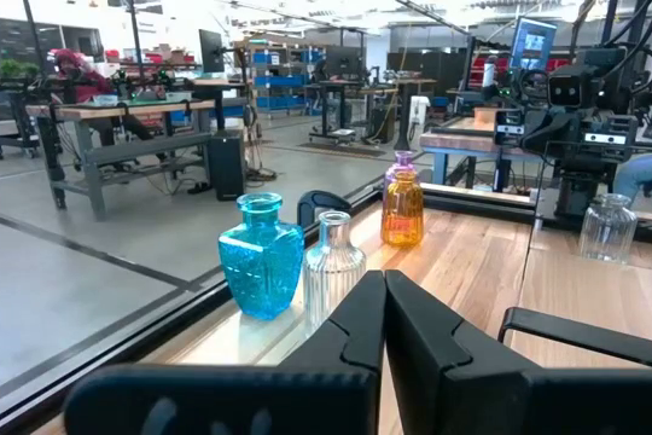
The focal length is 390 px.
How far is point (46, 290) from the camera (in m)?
2.243
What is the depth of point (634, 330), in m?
0.340
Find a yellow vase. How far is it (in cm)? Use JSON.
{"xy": [403, 203], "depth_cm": 58.7}
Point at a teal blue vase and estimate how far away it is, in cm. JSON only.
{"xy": [261, 245], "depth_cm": 38.3}
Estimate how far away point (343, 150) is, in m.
5.892
